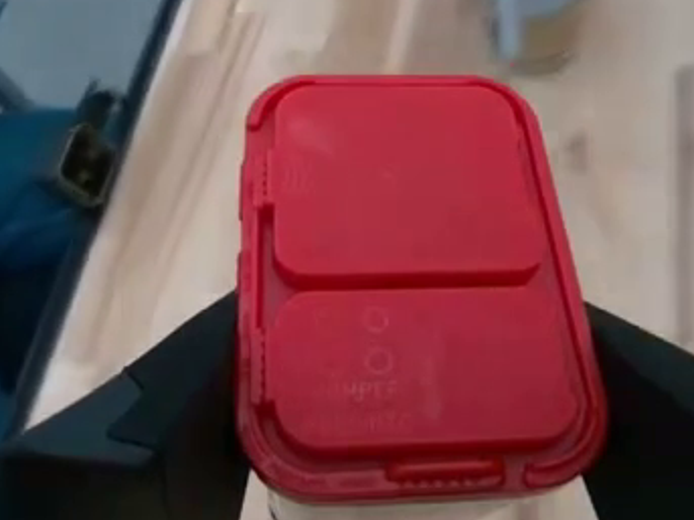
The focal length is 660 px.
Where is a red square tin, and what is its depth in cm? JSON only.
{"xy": [407, 296], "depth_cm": 8.6}
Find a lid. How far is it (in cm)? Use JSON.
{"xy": [573, 371], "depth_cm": 8.4}
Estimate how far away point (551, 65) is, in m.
0.404
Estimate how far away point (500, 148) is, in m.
0.098
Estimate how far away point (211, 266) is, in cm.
41.8
